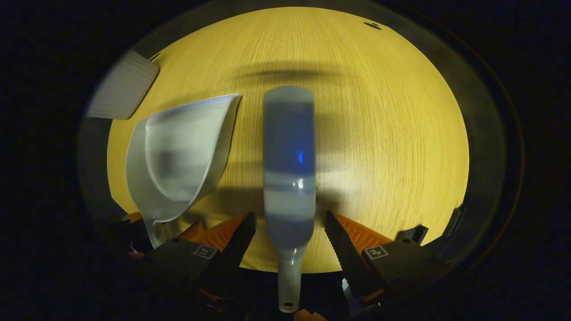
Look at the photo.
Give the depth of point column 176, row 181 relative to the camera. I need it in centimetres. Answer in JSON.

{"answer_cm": 15.0}

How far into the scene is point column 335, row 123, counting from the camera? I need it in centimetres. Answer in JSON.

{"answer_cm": 13.7}

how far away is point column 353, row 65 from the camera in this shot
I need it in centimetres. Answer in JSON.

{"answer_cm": 13.2}

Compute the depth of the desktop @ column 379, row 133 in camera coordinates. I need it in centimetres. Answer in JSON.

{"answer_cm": 13.2}

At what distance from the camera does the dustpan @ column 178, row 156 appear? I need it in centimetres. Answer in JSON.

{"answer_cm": 15.0}

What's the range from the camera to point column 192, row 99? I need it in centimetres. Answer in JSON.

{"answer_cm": 14.9}

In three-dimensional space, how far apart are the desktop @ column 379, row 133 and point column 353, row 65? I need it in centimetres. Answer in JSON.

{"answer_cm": 11.3}

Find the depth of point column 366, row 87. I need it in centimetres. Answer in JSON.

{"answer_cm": 13.1}

